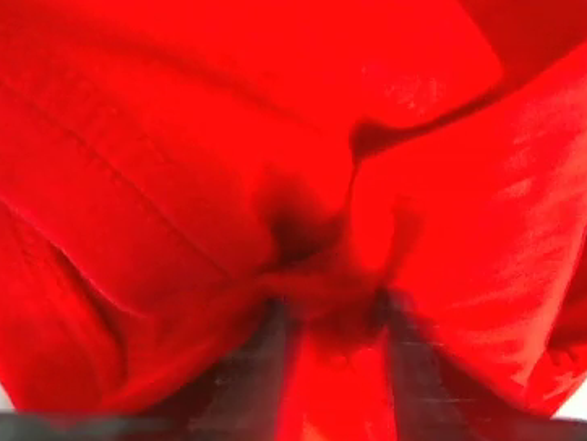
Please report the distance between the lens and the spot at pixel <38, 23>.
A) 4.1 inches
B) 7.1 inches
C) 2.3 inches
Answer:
A
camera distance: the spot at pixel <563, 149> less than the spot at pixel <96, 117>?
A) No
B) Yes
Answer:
A
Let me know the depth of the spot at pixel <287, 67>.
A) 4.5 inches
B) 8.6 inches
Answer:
A
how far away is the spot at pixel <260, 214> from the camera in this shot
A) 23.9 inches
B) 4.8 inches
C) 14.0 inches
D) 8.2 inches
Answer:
B
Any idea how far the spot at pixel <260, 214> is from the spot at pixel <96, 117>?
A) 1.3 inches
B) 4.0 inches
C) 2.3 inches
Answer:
A
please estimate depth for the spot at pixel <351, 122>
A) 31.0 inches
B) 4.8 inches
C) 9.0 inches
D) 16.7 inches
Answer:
B
